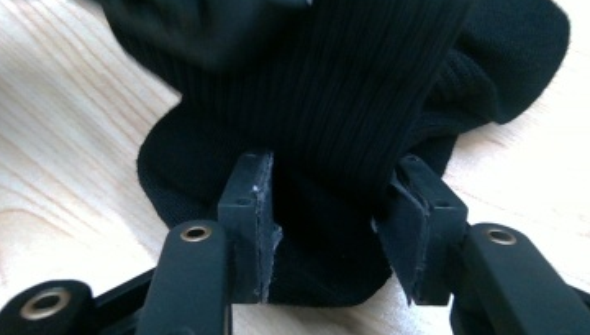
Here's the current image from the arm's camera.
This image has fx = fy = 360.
Compute the depth of the spot at column 322, row 240 in camera coordinates. Answer: Its depth is about 8.9 centimetres.
Estimate depth: the spot at column 320, row 327. Answer: Somewhere near 9.5 centimetres.
Depth reading at the spot at column 161, row 217? Answer: Close to 10.6 centimetres.
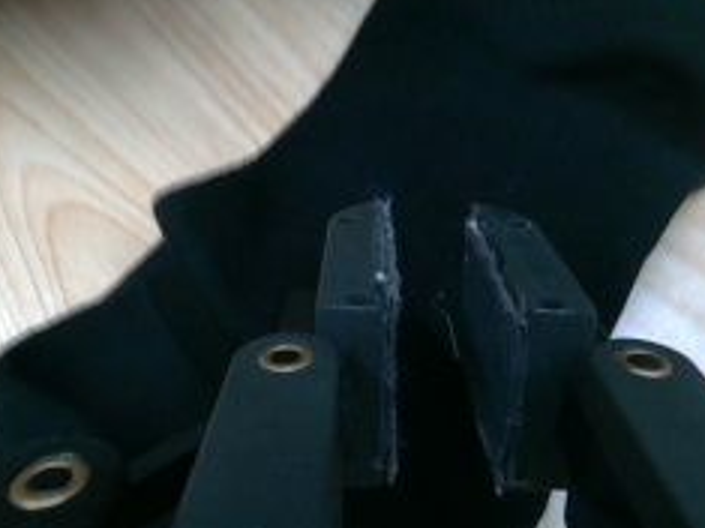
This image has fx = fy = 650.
Compute the depth of the spot at column 406, row 52 in camera coordinates. Answer: Its depth is about 16.4 centimetres.
Estimate depth: the spot at column 178, row 400. Answer: Somewhere near 11.0 centimetres.
Depth reading at the spot at column 412, row 202? Answer: Close to 13.6 centimetres.
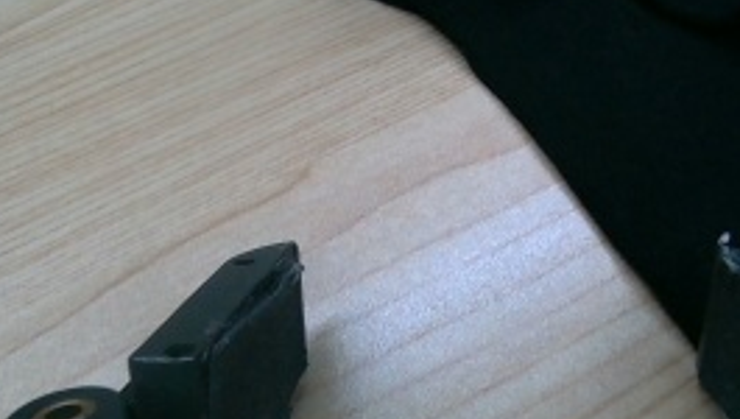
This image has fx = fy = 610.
Compute the depth of the spot at column 386, row 157 in camera coordinates. Answer: Its depth is about 12.8 centimetres.
Estimate depth: the spot at column 157, row 233. Answer: Somewhere near 12.4 centimetres.
Depth reading at the spot at column 129, row 34? Answer: Close to 15.7 centimetres.
